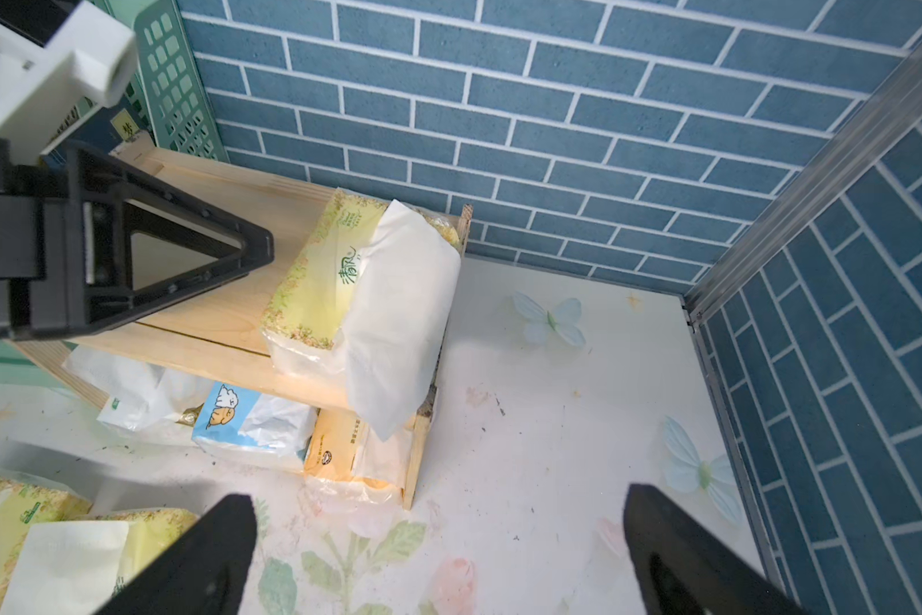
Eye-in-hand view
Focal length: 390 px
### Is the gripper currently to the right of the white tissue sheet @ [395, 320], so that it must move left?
yep

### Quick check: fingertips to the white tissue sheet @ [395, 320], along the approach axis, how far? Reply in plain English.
Around 12.7 cm forward.

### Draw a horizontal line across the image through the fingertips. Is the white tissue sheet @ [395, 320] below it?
Nope.

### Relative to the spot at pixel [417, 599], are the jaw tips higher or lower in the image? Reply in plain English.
The jaw tips are higher in the image.

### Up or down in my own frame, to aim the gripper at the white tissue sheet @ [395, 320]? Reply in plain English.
Go down.

